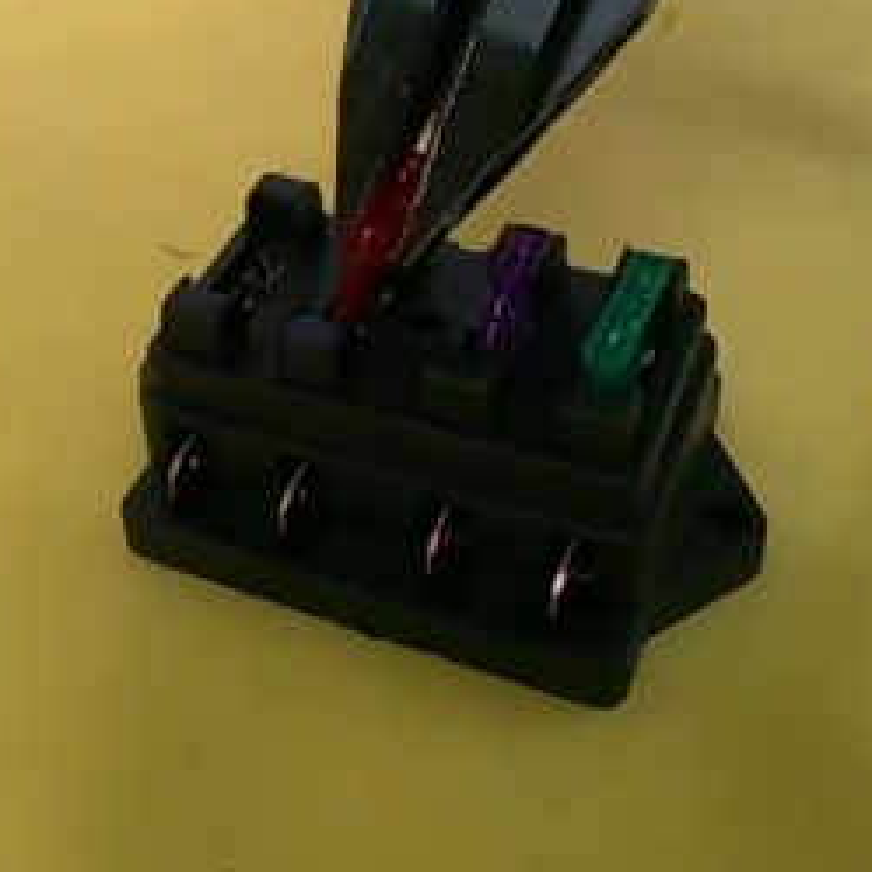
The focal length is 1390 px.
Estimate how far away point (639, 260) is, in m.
0.16
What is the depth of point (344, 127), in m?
0.17
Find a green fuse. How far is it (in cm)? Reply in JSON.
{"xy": [646, 274], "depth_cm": 15.5}
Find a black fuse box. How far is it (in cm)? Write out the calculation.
Location: (411, 485)
Edges: (158, 331), (762, 525)
Apparent size = √((762 - 158)² + (525 - 331)²) = 634 px
Real size ≈ 7.6 cm
Depth = focal length · real size / apparent size = 1390 · 7.6 / 634 = 16.7 cm
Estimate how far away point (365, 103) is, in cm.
16.3
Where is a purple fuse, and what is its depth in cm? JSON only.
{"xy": [520, 257], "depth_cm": 16.1}
